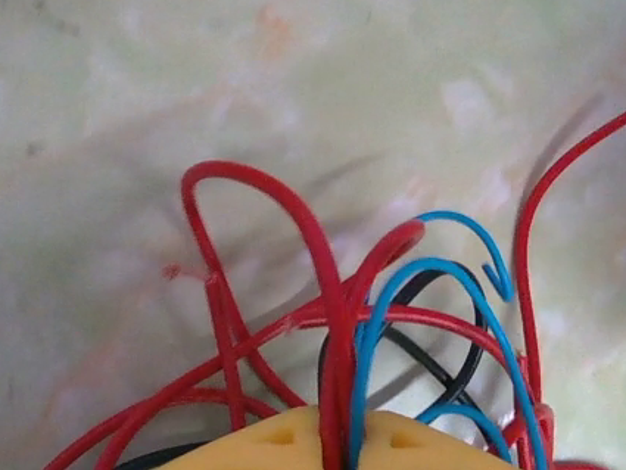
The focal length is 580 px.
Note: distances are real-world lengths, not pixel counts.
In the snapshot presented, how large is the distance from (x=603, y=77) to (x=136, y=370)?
15.7 cm

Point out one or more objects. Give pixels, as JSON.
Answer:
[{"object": "red wire", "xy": [224, 168]}, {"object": "blue wire", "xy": [445, 218]}, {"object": "black wire", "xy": [475, 352]}]

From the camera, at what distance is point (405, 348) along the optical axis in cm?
14.6

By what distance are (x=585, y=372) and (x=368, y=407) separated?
2.56 inches

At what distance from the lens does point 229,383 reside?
133 millimetres

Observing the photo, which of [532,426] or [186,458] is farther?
[532,426]

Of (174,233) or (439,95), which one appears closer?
(174,233)

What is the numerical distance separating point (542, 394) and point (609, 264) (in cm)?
4.4

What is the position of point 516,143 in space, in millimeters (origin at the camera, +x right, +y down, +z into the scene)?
(58, -26, 163)

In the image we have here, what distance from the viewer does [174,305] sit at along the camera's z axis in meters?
0.135

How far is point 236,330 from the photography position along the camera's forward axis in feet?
0.451

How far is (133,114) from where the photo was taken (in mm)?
138

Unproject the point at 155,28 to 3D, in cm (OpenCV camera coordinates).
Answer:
(-3.8, -5.0, 14.1)

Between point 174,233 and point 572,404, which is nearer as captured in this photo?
point 174,233

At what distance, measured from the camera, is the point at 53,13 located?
136 millimetres

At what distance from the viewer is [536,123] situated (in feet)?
0.543

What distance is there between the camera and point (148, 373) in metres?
0.132
